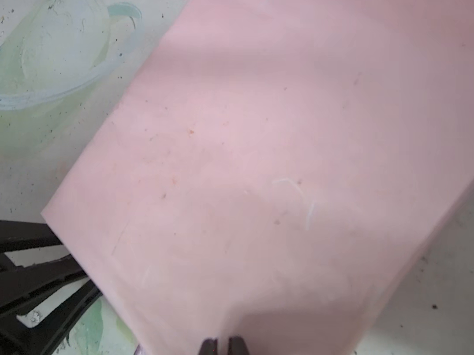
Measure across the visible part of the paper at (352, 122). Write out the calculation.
Physical size ≈ 13.9 cm
Edge pixels: (190, 1), (458, 202)
Apparent size = √((458 - 190)² + (202 - 1)²) = 335 px
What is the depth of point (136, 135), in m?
0.142
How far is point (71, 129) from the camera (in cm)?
28.2
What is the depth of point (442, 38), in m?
0.100
